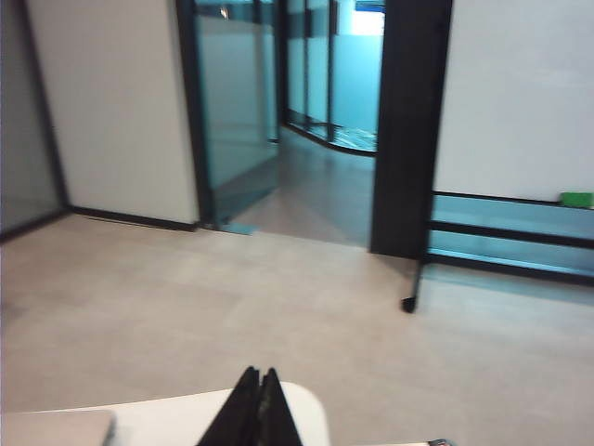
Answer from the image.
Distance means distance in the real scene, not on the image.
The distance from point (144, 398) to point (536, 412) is 1.2 metres.
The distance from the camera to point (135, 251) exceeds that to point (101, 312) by 0.5 metres.
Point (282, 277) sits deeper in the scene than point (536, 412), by 0.8 metres.
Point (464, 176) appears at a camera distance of 1.7 metres.
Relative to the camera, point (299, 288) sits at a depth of 1.9 metres.
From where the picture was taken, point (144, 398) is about 1.3 metres away.
